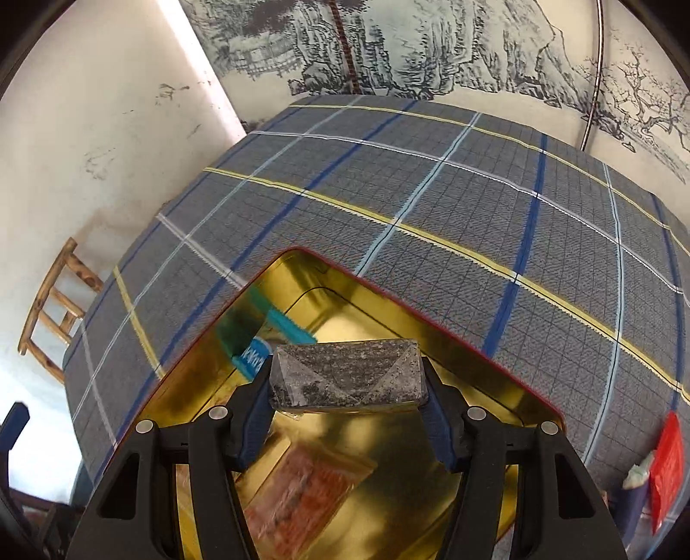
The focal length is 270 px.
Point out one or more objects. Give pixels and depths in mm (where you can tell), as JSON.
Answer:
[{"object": "blue packet", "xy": [258, 353]}, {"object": "grey speckled wrapped snack", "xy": [347, 379], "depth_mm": 97}, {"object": "blue-and-white packet", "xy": [631, 486]}, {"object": "red packet", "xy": [666, 465]}]

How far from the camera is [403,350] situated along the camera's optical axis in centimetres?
10.0

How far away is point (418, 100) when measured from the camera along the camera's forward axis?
1.109 ft

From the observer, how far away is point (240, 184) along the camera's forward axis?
0.30 metres

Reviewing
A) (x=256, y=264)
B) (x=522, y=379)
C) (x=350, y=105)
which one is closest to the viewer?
(x=522, y=379)

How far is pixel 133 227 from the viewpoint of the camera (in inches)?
26.47

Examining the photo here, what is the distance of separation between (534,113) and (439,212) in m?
0.38

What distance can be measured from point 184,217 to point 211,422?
31.6 centimetres

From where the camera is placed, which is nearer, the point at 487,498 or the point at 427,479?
the point at 487,498

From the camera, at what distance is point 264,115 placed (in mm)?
665

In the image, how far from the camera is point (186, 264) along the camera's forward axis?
0.24 m

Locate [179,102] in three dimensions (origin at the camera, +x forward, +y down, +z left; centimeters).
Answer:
(57.7, -62.5, 54.9)

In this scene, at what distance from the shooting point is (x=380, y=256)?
0.19m

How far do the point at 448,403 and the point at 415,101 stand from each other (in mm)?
437

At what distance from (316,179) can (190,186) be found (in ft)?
0.75

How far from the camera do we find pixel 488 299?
0.16m

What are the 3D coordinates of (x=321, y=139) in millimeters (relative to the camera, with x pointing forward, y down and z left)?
(312, -204, 33)

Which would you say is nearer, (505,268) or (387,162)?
(505,268)
